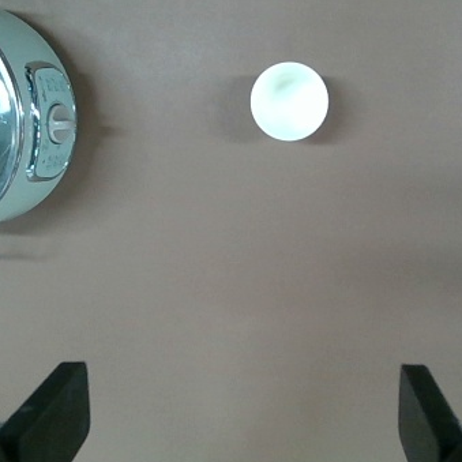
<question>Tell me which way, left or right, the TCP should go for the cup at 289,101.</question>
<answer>right</answer>
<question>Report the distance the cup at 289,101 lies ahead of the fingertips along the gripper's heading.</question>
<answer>38.2 cm</answer>
